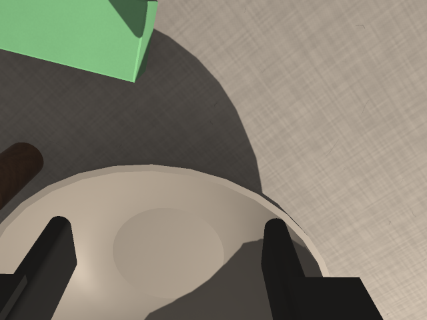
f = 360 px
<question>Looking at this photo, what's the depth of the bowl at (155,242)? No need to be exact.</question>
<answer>The camera is 23 cm from the bowl at (155,242).</answer>
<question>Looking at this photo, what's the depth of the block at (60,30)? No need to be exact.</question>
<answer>The camera is 15 cm from the block at (60,30).</answer>
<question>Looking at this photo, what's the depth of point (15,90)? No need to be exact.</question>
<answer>The camera is 19 cm from point (15,90).</answer>
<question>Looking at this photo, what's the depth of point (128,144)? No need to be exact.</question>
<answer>The camera is 20 cm from point (128,144).</answer>
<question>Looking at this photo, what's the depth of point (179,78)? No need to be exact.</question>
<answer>The camera is 19 cm from point (179,78).</answer>
